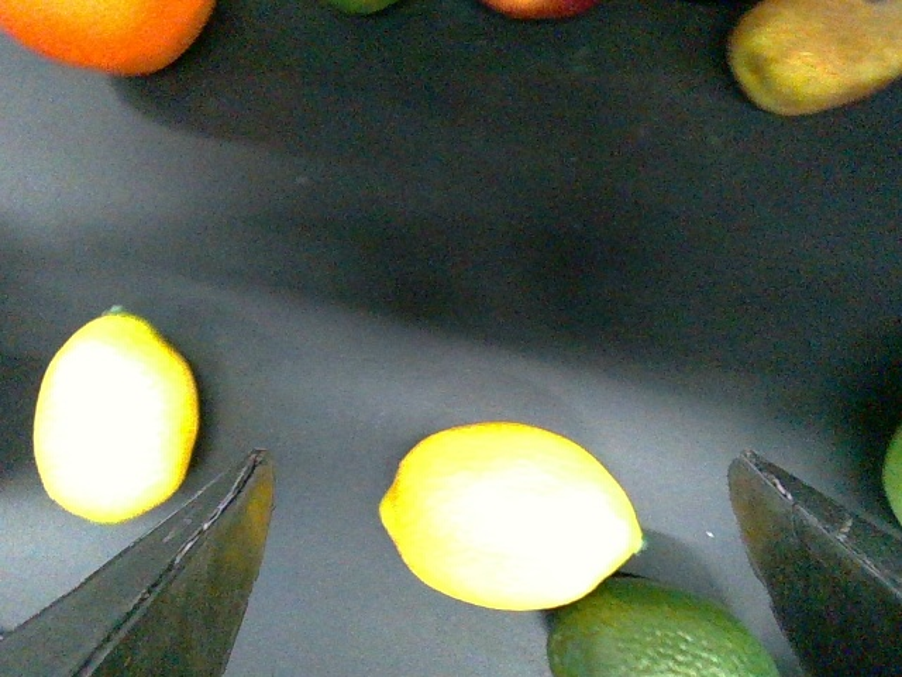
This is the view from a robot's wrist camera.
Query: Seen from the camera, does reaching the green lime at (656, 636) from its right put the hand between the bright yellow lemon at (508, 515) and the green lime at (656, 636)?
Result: No
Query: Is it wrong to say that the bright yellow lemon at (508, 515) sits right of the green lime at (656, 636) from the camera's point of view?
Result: Yes
